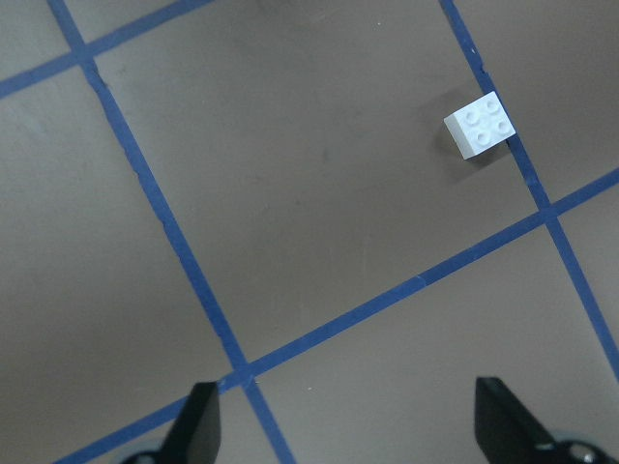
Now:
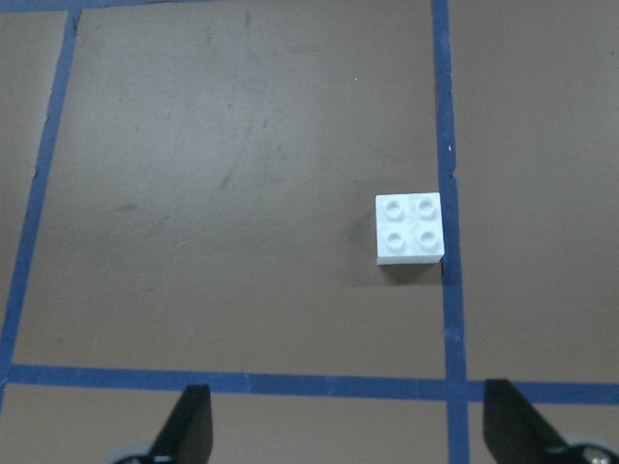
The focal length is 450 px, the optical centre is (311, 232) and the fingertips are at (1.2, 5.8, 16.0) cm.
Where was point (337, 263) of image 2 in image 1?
[437, 172]
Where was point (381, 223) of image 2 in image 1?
[467, 131]
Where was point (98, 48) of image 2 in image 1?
[139, 90]
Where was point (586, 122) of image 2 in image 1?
out of view
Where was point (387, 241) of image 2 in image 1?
[478, 141]
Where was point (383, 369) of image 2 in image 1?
[500, 225]
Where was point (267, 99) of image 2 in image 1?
[316, 70]
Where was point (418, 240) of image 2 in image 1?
[497, 131]
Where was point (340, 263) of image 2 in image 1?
[439, 171]
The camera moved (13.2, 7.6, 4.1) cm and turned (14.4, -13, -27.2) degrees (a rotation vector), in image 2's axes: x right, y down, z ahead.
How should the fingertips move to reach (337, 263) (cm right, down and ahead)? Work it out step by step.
Match in image 1: (437, 172)
Lens distortion: small
Without the rotation = (437, 172) rotated by (-14.4, 13, 27.2) degrees = (544, 380)
Disparity in x = 544 - 337 = 207 px
Pixels from centre = 544 - 311 = 233 px
Depth = (focal length × move right - pixels from centre × move ahead) / disparity = (450 × 13.2 - 233 × 4.1) / 207 = (5940 - 955.3) / 207 = 4984.7 / 207 = 24.1 cm
Right of the camera = (x - centre x) × depth / focal length = (337 - 311) × 24.1 / 450 = 1.4 cm
Down from the camera = (y - centre y) × depth / focal length = (263 - 232) × 24.1 / 450 = 1.7 cm
From the fingertips = (right, down, depth) - fingertips = (1.4, 1.7, 24.1) - (1.2, 5.8, 16.0) = (0.2, -4.1, 8.1) cm
Between the fingers? no
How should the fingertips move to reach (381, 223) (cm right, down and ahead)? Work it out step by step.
Match in image 1: (467, 131)
Lens distortion: small
Without the rotation = (467, 131) rotated by (-14.4, 13, 27.2) degrees = (595, 354)
Disparity in x = 595 - 381 = 214 px
Pixels from centre = 595 - 311 = 284 px
Depth = (focal length × move right - pixels from centre × move ahead) / disparity = (450 × 13.2 - 284 × 4.1) / 214 = (5940 - 1164.4) / 214 = 4775.6 / 214 = 22.3 cm
Right of the camera = (x - centre x) × depth / focal length = (381 - 311) × 22.3 / 450 = 3.5 cm
Down from the camera = (y - centre y) × depth / focal length = (223 - 232) × 22.3 / 450 = -0.4 cm
From the fingertips = (right, down, depth) - fingertips = (3.5, -0.4, 22.3) - (1.2, 5.8, 16.0) = (2.3, -6.2, 6.3) cm
Between the fingers? no
